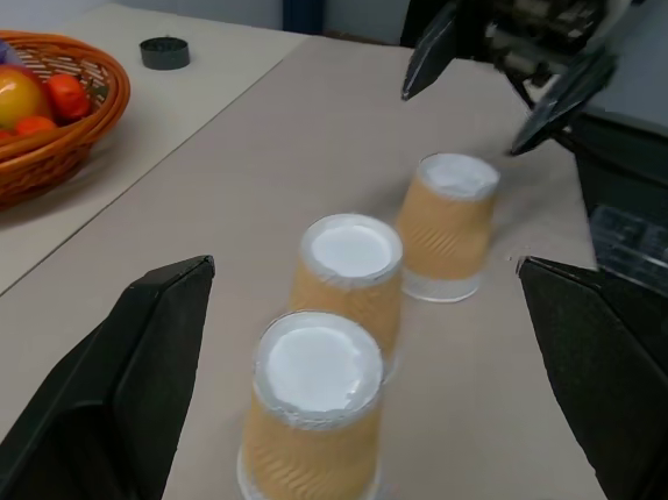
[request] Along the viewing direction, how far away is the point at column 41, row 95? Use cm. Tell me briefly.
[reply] Depth: 37.6 centimeters.
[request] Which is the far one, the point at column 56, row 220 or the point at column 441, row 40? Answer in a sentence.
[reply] The point at column 56, row 220 is further away.
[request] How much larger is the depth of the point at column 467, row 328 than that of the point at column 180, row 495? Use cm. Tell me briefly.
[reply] Roughly 8.5 centimeters farther from the camera.
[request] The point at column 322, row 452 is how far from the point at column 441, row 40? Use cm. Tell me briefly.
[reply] 21.3 centimeters or so.
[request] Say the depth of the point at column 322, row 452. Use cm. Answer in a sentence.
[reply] It's about 17.0 centimeters away.
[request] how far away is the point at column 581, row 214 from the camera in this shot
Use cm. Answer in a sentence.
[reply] Its depth is about 39.0 centimeters.
